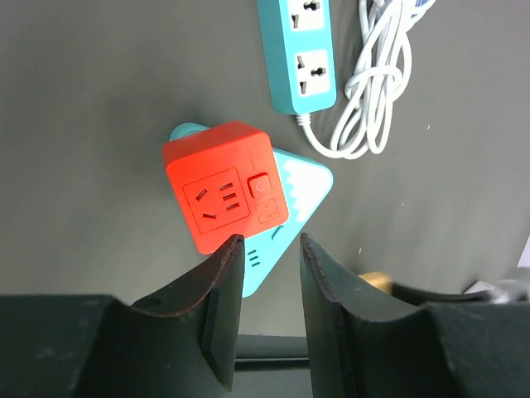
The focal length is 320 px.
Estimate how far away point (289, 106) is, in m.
0.271
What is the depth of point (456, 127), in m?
0.463
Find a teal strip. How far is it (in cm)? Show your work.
Location: (302, 50)
Endpoints: (265, 58), (332, 52)
Apparent span = √((332 − 265)² + (58 − 52)²) = 67 px
Actual span ≈ 5.8 cm
Distance from the camera = focal length × actual span / apparent span = 320 × 5.8 / 67 = 27.7 cm
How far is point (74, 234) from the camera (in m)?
0.227
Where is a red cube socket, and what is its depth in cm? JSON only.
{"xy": [225, 184], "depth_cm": 18.1}
